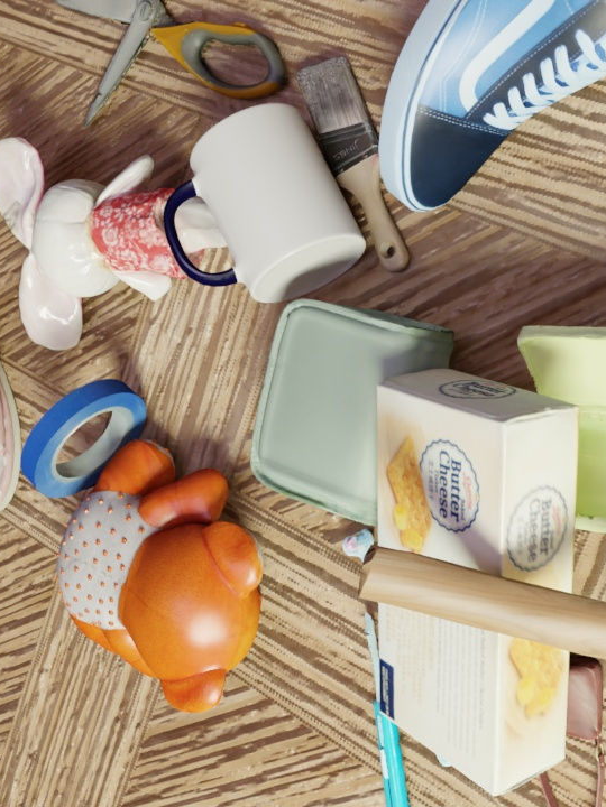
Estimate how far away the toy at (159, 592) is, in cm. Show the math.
Opposite edges: (71, 515), (254, 640)
True span across the line of sight ≈ 15.1 cm
Span in pixels = √((254 - 71)² + (640 - 515)²) = 222 px
Focal length ≈ 1030 px
Depth = focal length · true span / span in pixels = 1030 · 15.1 / 222 = 70.1 cm
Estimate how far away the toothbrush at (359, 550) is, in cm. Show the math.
Opposite edges: (362, 529), (442, 766)
True span across the line of sight ≈ 15.8 cm
Span in pixels = √((442 - 362)² + (766 - 529)²) = 250 px
Depth = focal length · true span / span in pixels = 1030 · 15.8 / 250 = 65.1 cm
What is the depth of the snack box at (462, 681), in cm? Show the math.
Opposite edges: (483, 377), (475, 784)
True span across the line of sight ≈ 22.2 cm
Span in pixels = √((483 - 475)² + (784 - 377)²) = 407 px
Depth = focal length · true span / span in pixels = 1030 · 22.2 / 407 = 56.2 cm
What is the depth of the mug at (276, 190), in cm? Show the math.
Opposite edges: (214, 124), (303, 295)
True span across the line of sight ≈ 12.1 cm
Span in pixels = √((303 - 214)² + (295 - 124)²) = 193 px
Depth = focal length · true span / span in pixels = 1030 · 12.1 / 193 = 64.6 cm
